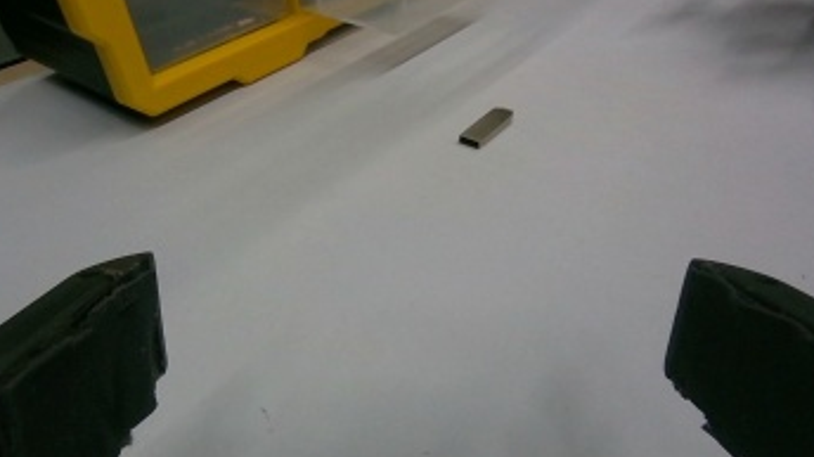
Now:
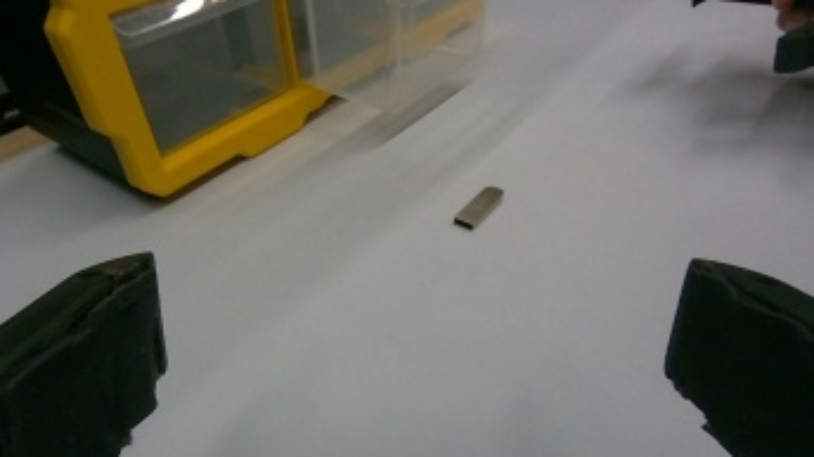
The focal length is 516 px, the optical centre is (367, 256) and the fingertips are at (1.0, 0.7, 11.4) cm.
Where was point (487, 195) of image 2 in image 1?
[495, 116]
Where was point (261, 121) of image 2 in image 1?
[258, 44]
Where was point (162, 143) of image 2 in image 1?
[151, 60]
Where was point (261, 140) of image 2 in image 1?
[258, 66]
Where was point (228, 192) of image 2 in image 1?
[221, 116]
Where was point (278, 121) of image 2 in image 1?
[276, 47]
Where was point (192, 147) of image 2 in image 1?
[184, 67]
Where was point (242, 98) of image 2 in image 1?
[239, 23]
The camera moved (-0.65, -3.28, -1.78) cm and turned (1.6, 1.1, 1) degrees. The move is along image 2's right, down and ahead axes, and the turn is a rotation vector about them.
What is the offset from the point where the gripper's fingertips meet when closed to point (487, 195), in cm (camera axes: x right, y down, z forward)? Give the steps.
In image 1: (495, 116)
Lens distortion: small
Without the rotation = (495, 116) rotated by (-1.6, -1.1, -1) degrees = (481, 130)
Disparity in y = 130 - 195 = -65 px
Pixels from centre = 130 - 256 = -126 px
Depth = (focal length * move down - pixels from centre * move ahead) / disparity = (516 * (-3.28) - (-126) * (-1.78)) / (-65) = (-1692.48 - 224.28) / (-65) = -1916.76 / (-65) = 29.5 cm
Right of the camera = (x - centre x) * depth / focal length = (487 - 367) * 29.5 / 516 = 6.9 cm
Down from the camera = (y - centre y) * depth / focal length = (195 - 256) * 29.5 / 516 = -3.5 cm
From the fingertips = (right, down, depth) - fingertips = (6.9, -3.5, 29.5) - (1.0, 0.7, 11.4) = (5.9, -4.2, 18.1) cm
Between the fingers? no
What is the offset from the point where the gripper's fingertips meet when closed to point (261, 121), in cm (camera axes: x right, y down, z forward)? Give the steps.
In image 1: (258, 44)
Lens distortion: small
Without the rotation = (258, 44) rotated by (-1.6, -1.1, -1) degrees = (245, 62)
Disparity in y = 62 - 121 = -59 px
Pixels from centre = 62 - 256 = -194 px
Depth = (focal length * move down - pixels from centre * move ahead) / disparity = (516 * (-3.28) - (-194) * (-1.78)) / (-59) = (-1692.48 - 345.32) / (-59) = -2037.8 / (-59) = 34.5 cm
Right of the camera = (x - centre x) * depth / focal length = (261 - 367) * 34.5 / 516 = -7.1 cm
Down from the camera = (y - centre y) * depth / focal length = (121 - 256) * 34.5 / 516 = -9.0 cm
From the fingertips = (right, down, depth) - fingertips = (-7.1, -9.0, 34.5) - (1.0, 0.7, 11.4) = (-8.1, -9.7, 23.1) cm
Between the fingers? no
